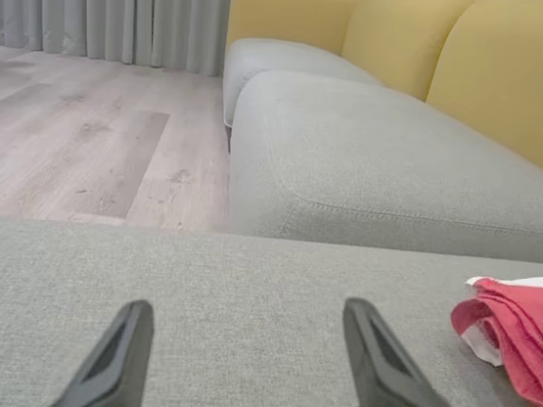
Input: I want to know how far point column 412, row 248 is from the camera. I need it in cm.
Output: 62.5 cm
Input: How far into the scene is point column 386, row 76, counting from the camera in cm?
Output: 196.6 cm
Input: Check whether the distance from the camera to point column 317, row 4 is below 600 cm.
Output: yes
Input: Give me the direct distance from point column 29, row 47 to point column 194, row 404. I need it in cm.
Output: 377.3 cm
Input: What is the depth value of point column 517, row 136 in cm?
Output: 112.4 cm
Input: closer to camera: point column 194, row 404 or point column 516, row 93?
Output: point column 194, row 404
